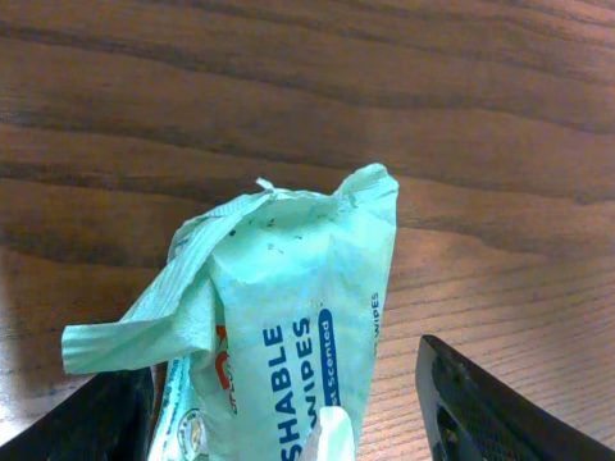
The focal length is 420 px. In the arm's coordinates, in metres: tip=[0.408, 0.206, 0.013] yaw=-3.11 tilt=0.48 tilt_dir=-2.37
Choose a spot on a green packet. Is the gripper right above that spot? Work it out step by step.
Green packet: pixel (255, 313)
Where the gripper would land: (272, 381)
Error right in the picture ≈ -0.005 m
Error up in the picture ≈ 0.018 m
Picture right, in the arm's axes = (cos(yaw), sin(yaw)) = (cos(-3.11), sin(-3.11)) = (-1.000, -0.032)
Picture up, in the arm's axes = (-sin(yaw), cos(yaw)) = (0.032, -1.000)
Move = error right · picture right + error up · picture up = -0.005 · (-1.000, -0.032) + 0.018 · (0.032, -1.000) = (0.006, -0.018) m
Goal = tip + move = (0.408, 0.206) + (0.006, -0.018) = (0.414, 0.188) m
Length of the move = √(0.006² + (-0.018)²) = 0.019 m
Lined up (within 0.02 m)? 0.019 < 0.02, so yes
